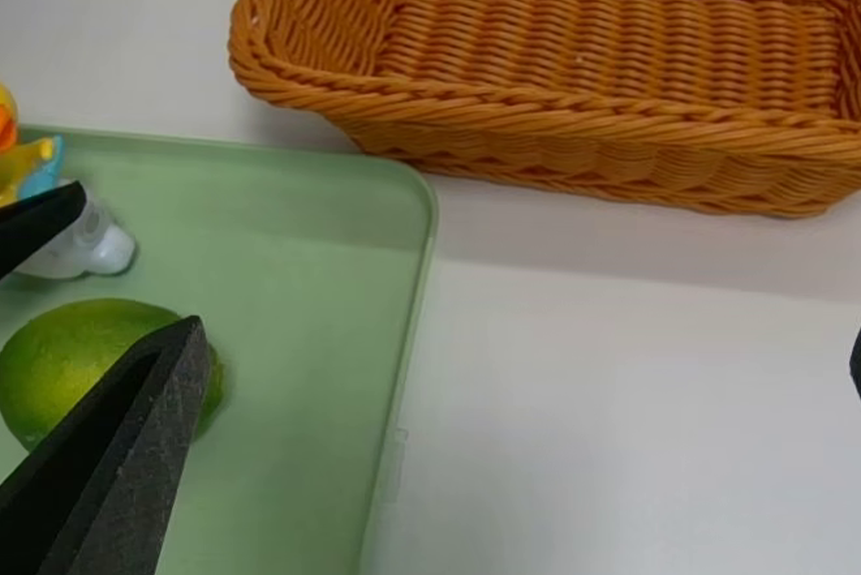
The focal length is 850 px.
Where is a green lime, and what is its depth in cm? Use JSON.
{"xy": [63, 350], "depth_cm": 30.3}
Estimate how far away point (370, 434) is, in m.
0.350
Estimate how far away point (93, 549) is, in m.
0.079
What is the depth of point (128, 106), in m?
0.440
